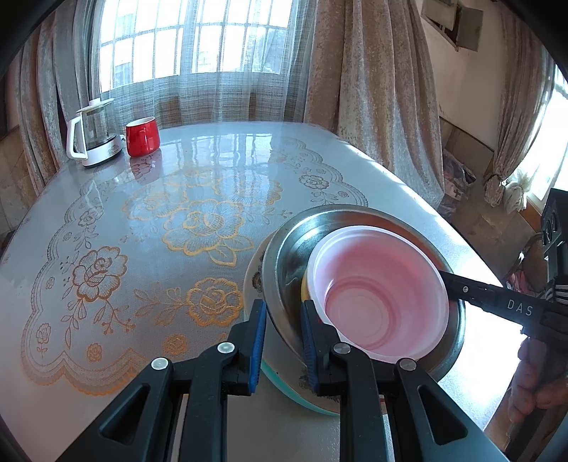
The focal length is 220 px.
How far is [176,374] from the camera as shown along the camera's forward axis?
64 mm

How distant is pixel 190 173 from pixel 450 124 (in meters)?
2.289

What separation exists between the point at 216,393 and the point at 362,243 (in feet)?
0.518

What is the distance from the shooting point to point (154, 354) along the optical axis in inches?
6.04

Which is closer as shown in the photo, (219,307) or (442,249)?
(219,307)

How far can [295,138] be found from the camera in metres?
0.586

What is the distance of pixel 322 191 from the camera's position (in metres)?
0.382

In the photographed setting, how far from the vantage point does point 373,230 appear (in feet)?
0.568

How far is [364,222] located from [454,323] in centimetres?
12.7

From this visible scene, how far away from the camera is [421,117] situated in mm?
884

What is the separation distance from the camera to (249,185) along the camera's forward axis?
0.363 m

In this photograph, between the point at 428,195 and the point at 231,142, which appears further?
the point at 428,195

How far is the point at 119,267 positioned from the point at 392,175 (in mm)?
620

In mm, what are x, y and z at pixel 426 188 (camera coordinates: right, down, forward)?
(914, -378, 1129)

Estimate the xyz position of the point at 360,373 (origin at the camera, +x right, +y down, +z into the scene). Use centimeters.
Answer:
(2.6, 4.2, 6.1)

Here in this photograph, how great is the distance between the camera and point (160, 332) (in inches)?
6.67

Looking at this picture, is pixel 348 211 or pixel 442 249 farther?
pixel 442 249

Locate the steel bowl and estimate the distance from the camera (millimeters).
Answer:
(294,249), 165 millimeters
